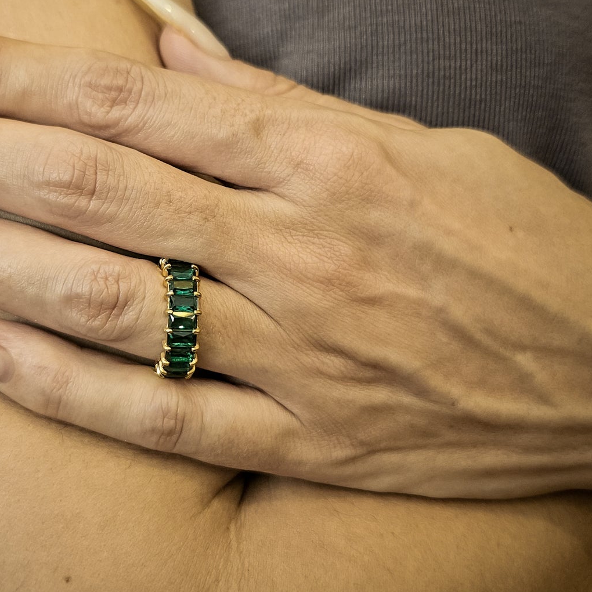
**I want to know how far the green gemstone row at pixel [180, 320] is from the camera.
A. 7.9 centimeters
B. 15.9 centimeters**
B.

